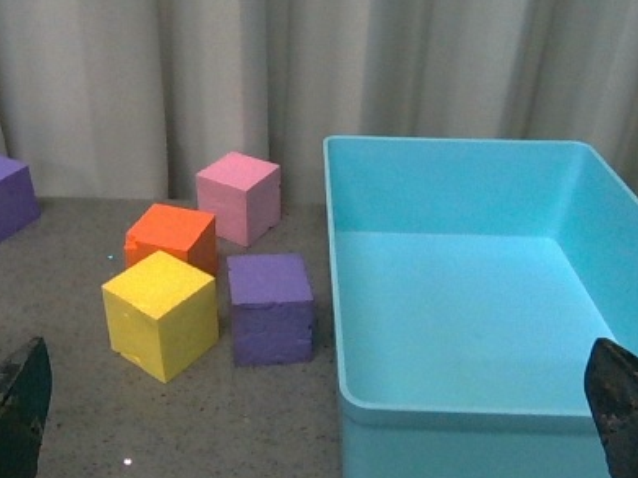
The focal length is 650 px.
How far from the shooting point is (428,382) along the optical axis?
1.588 ft

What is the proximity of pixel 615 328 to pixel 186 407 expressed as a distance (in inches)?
13.33

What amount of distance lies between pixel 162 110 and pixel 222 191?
0.421 feet

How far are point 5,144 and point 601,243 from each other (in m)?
0.592

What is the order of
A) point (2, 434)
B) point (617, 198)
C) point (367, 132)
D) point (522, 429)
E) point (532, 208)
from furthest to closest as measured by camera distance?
point (367, 132), point (532, 208), point (617, 198), point (522, 429), point (2, 434)

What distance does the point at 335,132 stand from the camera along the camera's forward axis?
0.694m

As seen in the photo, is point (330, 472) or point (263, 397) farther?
point (263, 397)

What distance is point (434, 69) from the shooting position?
693 millimetres

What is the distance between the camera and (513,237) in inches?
25.86

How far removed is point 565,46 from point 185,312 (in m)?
0.479

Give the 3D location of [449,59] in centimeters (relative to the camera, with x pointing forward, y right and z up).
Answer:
(67.4, 13.2, 18.4)

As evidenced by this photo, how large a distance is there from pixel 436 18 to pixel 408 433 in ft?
1.527

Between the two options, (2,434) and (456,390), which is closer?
(2,434)

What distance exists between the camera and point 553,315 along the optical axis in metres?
0.556

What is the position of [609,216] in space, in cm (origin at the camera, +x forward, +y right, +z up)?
(55.9, 23.7, 2.0)

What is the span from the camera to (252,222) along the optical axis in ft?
2.041

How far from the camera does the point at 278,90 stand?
0.679 meters

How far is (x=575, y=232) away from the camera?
0.617 metres

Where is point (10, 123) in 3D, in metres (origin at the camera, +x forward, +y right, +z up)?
(0.661, -0.330, 0.124)

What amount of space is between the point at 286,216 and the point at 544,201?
250mm

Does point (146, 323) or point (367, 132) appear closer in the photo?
point (146, 323)

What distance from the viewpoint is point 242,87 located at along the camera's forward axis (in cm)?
62.8

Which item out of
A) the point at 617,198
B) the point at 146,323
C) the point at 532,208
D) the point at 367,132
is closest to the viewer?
the point at 146,323
